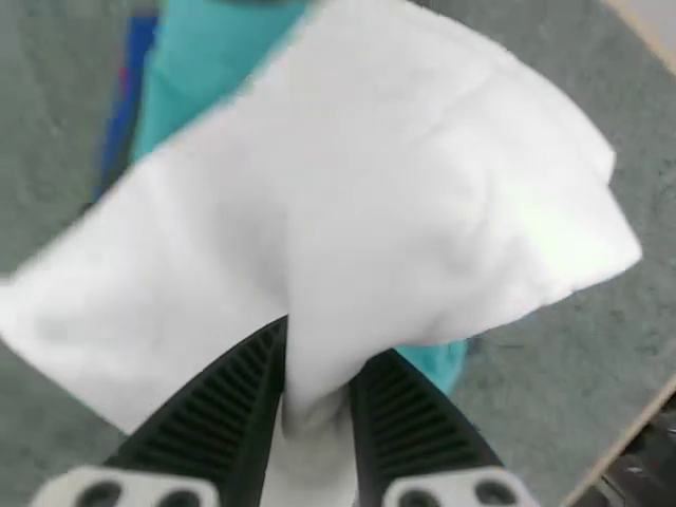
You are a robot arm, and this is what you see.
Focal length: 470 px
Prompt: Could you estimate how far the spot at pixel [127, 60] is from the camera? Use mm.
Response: 253 mm

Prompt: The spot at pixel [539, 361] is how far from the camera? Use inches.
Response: 10.6 in

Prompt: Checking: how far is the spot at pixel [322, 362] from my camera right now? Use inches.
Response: 4.8 in

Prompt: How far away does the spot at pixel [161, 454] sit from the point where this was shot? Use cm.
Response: 8.2 cm

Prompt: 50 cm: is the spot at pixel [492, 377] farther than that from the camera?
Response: No

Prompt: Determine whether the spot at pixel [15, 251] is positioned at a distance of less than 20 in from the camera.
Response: Yes

